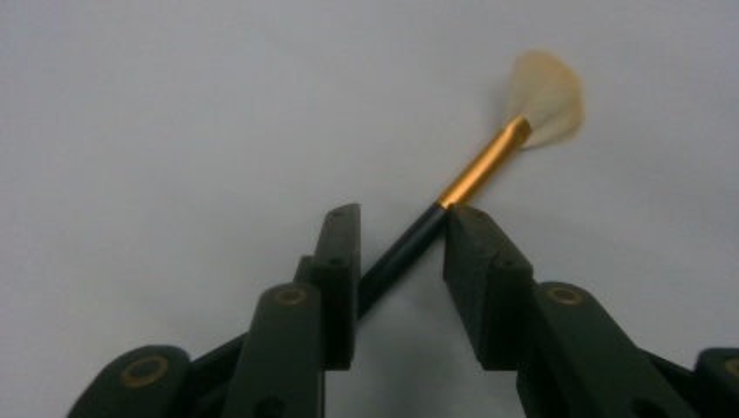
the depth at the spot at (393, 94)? Around 12.3 cm
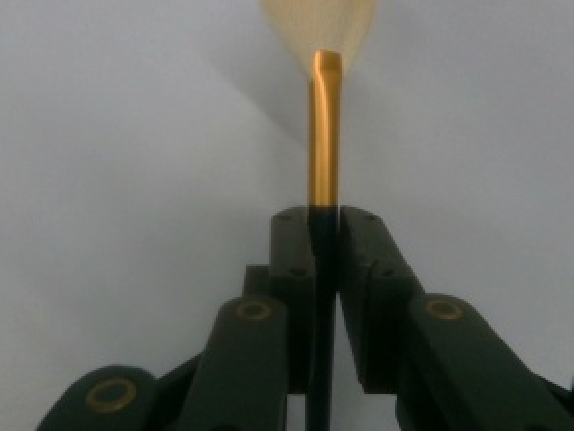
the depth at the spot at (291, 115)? Around 12.9 cm
